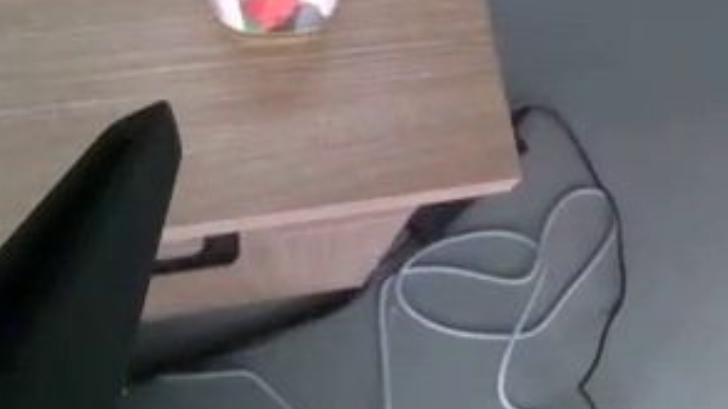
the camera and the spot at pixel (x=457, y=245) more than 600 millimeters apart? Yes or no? yes
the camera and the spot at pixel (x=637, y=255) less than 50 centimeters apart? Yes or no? no
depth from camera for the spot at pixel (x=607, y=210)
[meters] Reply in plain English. The camera sees the spot at pixel (x=607, y=210) at a depth of 1.208 meters.
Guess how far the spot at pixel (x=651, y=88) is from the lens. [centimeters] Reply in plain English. The spot at pixel (x=651, y=88) lies at roughly 123.0 centimeters from the camera.
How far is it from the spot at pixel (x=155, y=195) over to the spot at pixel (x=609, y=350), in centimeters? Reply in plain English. Measured point to point, the spot at pixel (x=155, y=195) and the spot at pixel (x=609, y=350) are 113.5 centimeters apart.
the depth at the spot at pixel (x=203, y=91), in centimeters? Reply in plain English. Seen from the camera, the spot at pixel (x=203, y=91) lies at a depth of 39.3 centimeters.
